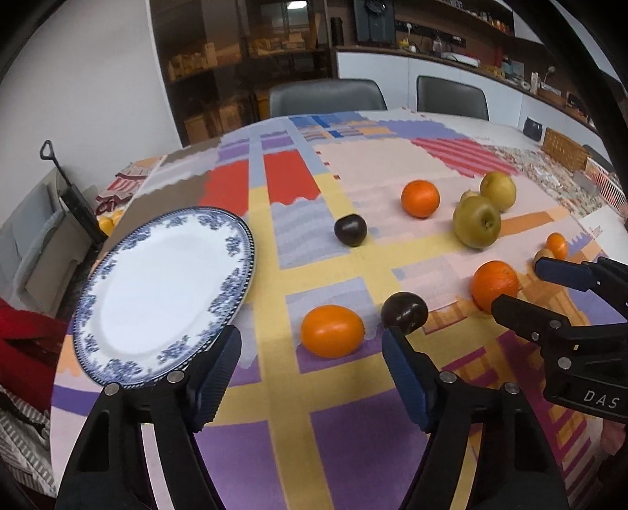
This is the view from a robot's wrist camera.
<question>Measure the width of the small orange at (x=332, y=332) from the image. Measure in millimeters. Return JSON.</question>
<answer>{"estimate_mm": 38}</answer>
<question>How far is the dark plum at (x=404, y=314) from the small orange at (x=332, y=332)? Measure in millimeters. Return JSON.</question>
<answer>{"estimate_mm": 45}</answer>
<question>depth from camera for the blue-rimmed white plate at (x=165, y=290)
Measure in millimeters. Return JSON.</question>
<answer>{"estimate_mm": 188}</answer>
